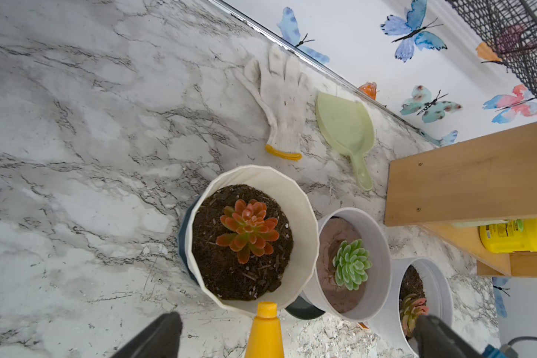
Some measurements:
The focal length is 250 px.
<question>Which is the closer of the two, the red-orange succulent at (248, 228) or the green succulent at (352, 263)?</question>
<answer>the red-orange succulent</answer>
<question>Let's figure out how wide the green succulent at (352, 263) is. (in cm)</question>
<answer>5.0 centimetres</answer>
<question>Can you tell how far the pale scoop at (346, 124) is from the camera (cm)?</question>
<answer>53.4 centimetres</answer>
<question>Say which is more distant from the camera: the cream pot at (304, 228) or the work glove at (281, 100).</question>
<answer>the work glove</answer>
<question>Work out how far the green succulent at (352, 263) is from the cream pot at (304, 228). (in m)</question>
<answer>0.077 metres</answer>
